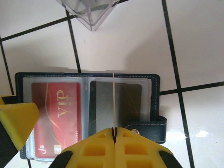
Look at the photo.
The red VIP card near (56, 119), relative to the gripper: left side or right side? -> left
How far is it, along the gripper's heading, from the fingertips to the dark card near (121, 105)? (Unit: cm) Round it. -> 5 centimeters
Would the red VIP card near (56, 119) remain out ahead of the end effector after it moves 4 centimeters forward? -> yep
